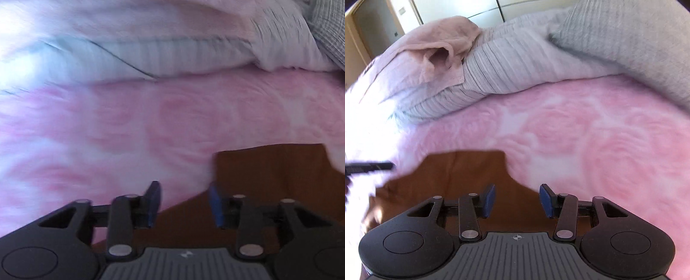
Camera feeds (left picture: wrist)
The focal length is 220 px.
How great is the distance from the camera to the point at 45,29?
176 mm

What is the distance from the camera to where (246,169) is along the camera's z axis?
22.6 cm

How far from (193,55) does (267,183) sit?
17.5 centimetres

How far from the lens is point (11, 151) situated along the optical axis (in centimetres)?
18.6

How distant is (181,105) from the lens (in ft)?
0.879

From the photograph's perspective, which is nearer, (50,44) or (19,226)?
(19,226)

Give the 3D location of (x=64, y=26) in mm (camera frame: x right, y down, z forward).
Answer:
(-111, -113, 183)

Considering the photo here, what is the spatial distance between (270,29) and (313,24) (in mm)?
183

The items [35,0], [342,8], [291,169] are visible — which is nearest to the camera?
[35,0]

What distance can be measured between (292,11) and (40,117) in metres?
0.439

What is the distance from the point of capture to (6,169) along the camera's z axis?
0.175 m

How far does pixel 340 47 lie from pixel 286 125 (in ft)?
0.931

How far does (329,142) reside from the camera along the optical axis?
29.3 centimetres

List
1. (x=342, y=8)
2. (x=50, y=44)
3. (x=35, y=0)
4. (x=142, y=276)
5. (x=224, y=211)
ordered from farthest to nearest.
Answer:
1. (x=342, y=8)
2. (x=50, y=44)
3. (x=35, y=0)
4. (x=224, y=211)
5. (x=142, y=276)

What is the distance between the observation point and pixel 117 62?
0.232m

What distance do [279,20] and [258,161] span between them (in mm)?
241

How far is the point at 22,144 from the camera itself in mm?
194

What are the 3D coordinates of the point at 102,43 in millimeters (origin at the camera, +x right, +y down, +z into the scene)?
(-74, -100, 209)

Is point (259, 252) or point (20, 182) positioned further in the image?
point (20, 182)

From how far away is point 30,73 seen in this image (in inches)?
7.88

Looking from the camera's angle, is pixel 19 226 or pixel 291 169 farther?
pixel 291 169

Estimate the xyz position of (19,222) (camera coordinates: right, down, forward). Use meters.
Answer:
(-0.136, 0.074, 0.153)

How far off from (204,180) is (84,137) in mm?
128
